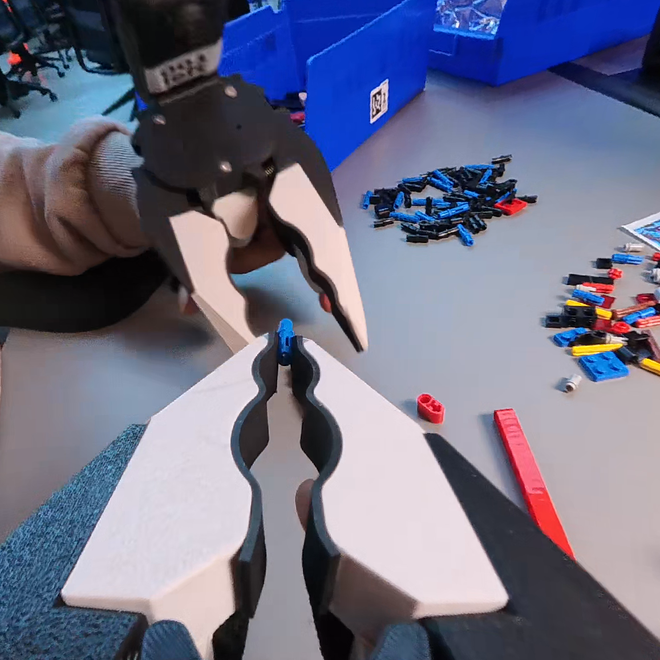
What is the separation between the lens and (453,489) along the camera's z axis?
3.17 inches

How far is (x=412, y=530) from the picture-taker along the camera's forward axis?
0.07 m

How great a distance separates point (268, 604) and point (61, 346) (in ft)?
0.80

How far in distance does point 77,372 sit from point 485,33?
560mm

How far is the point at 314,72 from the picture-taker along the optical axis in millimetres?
394

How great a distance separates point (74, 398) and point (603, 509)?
0.29 m

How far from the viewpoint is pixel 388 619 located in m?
0.06

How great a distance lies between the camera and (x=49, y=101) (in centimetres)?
408.0

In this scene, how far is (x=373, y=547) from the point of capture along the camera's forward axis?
6.8 cm

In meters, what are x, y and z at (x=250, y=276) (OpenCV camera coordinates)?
(-0.064, -0.037, 0.355)

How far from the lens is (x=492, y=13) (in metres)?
0.69

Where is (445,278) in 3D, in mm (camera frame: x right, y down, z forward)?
(75, -31, 323)

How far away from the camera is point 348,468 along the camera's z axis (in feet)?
0.28

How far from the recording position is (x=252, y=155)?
24.6 cm

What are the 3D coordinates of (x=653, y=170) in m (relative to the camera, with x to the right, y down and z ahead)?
(0.244, -0.116, 0.395)
